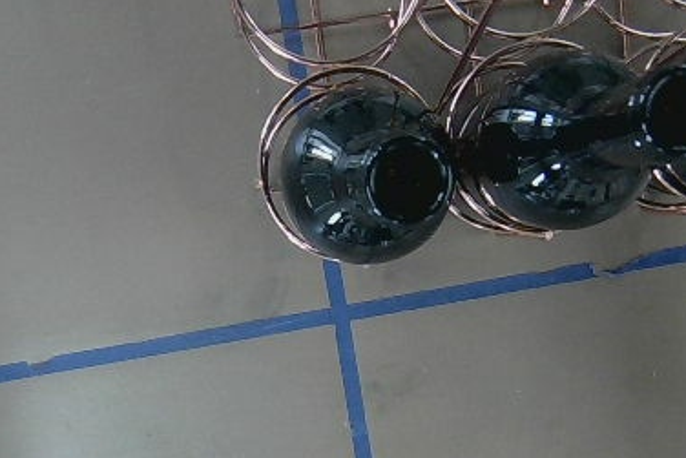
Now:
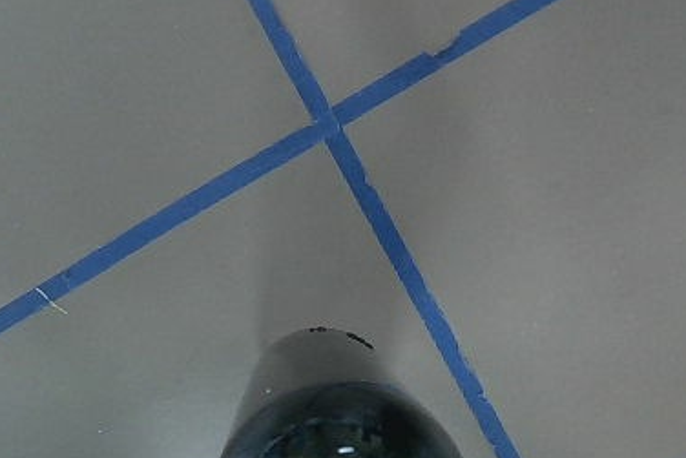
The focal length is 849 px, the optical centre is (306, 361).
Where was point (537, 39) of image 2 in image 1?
[109, 381]
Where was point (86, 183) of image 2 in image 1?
out of view
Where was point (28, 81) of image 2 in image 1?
out of view
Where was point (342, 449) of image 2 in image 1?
out of view
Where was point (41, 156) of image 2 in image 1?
out of view
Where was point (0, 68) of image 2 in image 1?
out of view
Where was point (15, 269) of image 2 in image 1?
out of view
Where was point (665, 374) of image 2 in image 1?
out of view
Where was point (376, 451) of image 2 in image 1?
out of view
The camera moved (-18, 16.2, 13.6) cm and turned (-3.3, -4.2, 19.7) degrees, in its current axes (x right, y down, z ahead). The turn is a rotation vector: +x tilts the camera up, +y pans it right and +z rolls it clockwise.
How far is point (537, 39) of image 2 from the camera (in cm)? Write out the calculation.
Match in image 1: (109, 381)
Lens distortion: small
Without the rotation = (109, 381) rotated by (3.3, 4.2, -19.7) degrees = (182, 387)
Parallax in x = 182 − 537 = -355 px
Pixels from centre = 182 − 306 = -124 px
Depth = (focal length × move right − pixels from centre × move ahead) ÷ parallax = (849 × (-18) − (-124) × 13.6) ÷ (-355) = (-15282 − (-1686.4)) ÷ (-355) = -13595.6 ÷ (-355) = 38.3 cm
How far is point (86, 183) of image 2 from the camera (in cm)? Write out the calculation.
Match in image 1: out of view, so can't triangulate
Depth by eye ≈ 39.6 cm
